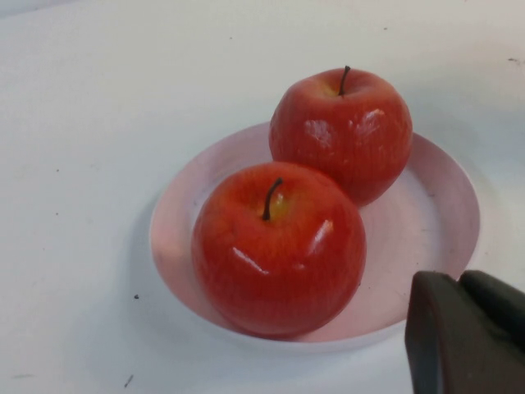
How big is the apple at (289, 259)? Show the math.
True span ≈ 8.1 cm
Edge pixels: (217, 187), (340, 310)
Span in pixels = √((340 - 217)² + (310 - 187)²) = 174 px
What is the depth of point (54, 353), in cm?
26.3
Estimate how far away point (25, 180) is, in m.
0.38
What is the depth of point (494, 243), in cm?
27.7
